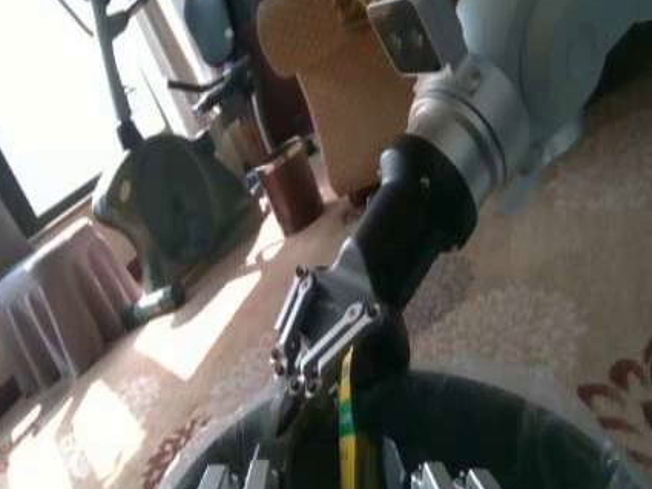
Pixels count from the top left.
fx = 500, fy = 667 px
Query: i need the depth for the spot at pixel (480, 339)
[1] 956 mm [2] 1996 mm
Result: [1]
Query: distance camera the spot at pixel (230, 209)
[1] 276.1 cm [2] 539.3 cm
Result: [1]
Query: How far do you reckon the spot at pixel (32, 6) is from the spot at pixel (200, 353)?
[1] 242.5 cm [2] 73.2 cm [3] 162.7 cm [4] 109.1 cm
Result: [1]
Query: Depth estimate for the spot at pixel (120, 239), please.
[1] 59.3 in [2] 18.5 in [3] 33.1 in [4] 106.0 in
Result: [4]
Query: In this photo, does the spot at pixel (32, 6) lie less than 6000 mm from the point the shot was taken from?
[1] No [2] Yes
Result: [2]
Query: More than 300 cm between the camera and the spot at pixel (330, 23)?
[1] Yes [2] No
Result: [2]
